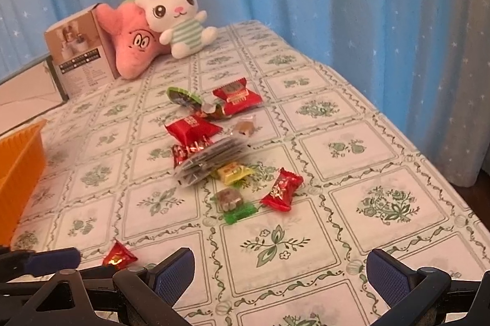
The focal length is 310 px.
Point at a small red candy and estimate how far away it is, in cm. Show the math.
Position in the image: (280, 197)
Edge pixels: (273, 209), (290, 172)
Apparent size = sqrt((290 - 273)**2 + (209 - 172)**2) = 41 px
Real size ~ 3.7 cm
Distance = focal length * real size / apparent size = 310 * 3.7 / 41 = 28.0 cm
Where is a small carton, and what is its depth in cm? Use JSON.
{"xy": [81, 50], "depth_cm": 55.3}
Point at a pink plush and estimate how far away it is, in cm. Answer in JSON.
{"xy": [137, 44], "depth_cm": 58.8}
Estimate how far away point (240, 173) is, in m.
0.301
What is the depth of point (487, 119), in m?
0.954
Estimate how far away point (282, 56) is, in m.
0.524
